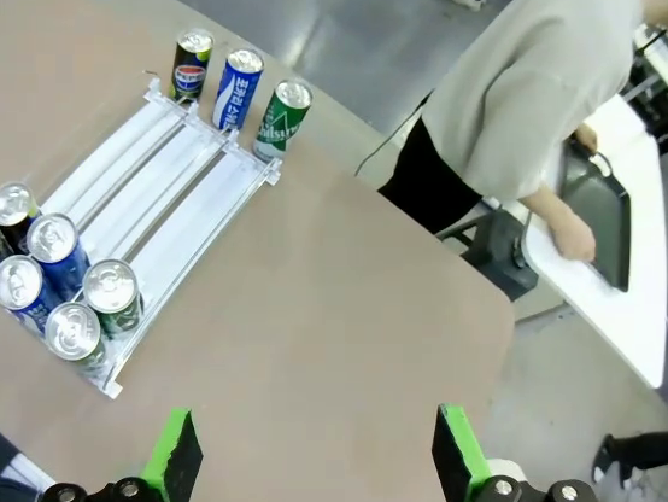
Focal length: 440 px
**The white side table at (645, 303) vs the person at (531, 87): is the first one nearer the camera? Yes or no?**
no

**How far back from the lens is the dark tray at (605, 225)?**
97.6 centimetres

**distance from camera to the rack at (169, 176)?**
56.6 centimetres

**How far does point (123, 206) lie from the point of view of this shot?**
52.6 centimetres

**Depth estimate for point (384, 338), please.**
60.5 centimetres

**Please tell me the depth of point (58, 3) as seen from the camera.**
61.0 centimetres

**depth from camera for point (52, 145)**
52.0 centimetres

